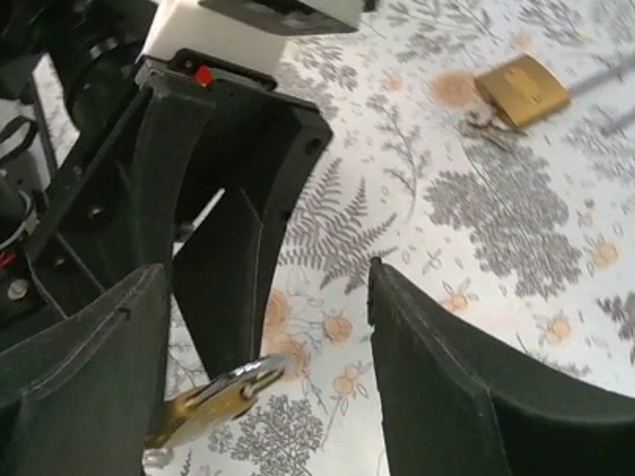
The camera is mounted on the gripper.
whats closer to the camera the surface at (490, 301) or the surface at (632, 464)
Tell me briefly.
The surface at (632, 464) is in front.

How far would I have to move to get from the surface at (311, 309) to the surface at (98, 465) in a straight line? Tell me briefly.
Approximately 34.1 centimeters.

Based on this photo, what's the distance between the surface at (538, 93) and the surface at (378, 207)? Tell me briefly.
Roughly 14.3 centimeters.

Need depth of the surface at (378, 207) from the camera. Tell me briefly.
Approximately 46.0 centimeters.

